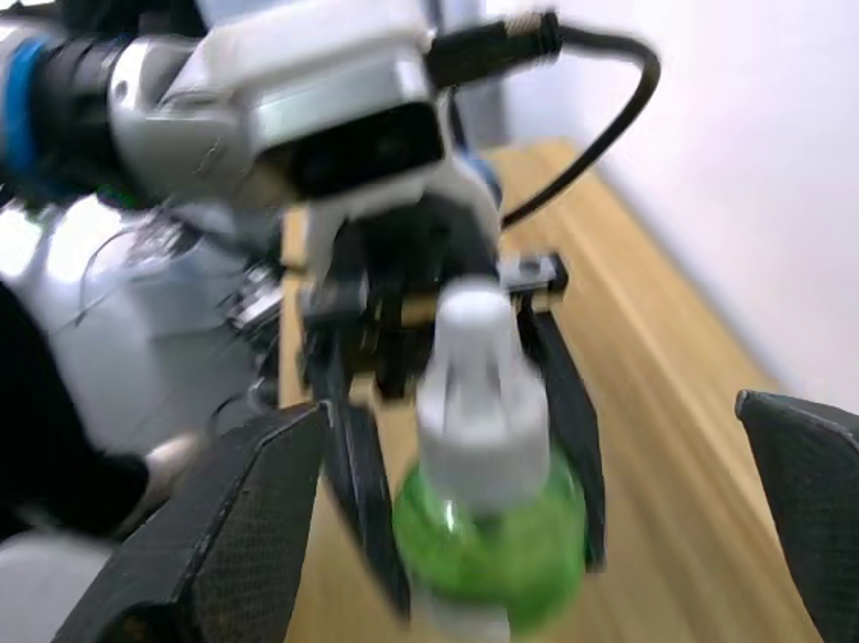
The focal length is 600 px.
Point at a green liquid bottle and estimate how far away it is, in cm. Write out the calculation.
Position in the image: (488, 514)
Endpoints: (401, 487), (549, 445)
Span in the image = √((549 - 401)² + (487 - 445)²) = 154 px
Physical span ≈ 3.4 cm
Distance from the camera = focal length · physical span / span in the image = 600 · 3.4 / 154 = 13.2 cm
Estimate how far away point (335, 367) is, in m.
0.168
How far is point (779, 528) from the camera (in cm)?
9.4
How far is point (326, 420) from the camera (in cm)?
10.2
